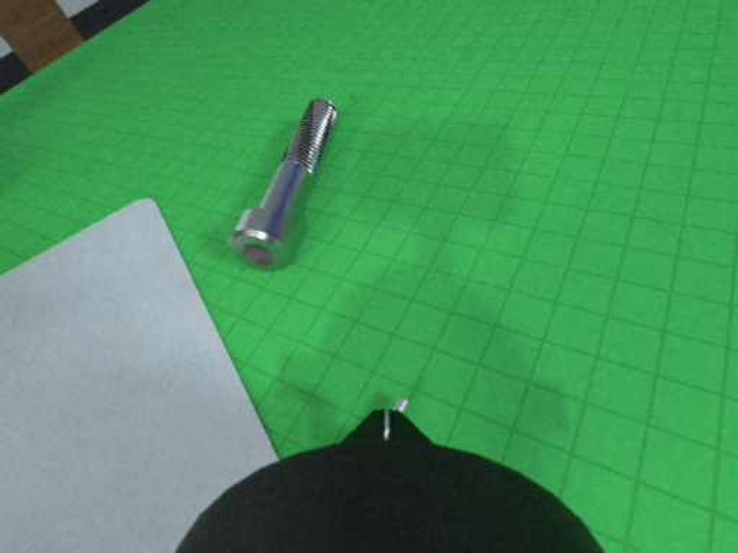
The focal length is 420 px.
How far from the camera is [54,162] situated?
35.4cm

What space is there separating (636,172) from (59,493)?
28.5 cm

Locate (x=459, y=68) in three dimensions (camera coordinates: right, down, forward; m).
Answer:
(0.064, -0.147, 0.299)

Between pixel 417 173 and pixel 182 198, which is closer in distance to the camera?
pixel 417 173

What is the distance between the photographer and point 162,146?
328 millimetres

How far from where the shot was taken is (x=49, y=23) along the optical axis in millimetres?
1982

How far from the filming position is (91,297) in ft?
0.766

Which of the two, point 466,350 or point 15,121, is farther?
point 15,121

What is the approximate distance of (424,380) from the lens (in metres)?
0.161

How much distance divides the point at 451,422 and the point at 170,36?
540 millimetres

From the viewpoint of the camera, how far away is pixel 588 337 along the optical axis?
0.516 feet

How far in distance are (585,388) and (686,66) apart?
0.702 ft

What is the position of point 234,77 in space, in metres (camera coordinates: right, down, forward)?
(-0.120, -0.178, 0.378)

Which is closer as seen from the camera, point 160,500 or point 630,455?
point 630,455

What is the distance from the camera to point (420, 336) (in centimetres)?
17.4

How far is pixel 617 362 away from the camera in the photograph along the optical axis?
149 millimetres

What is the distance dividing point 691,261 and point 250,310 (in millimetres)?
189

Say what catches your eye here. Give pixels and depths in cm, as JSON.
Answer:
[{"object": "bolt", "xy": [284, 195], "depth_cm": 21.5}]
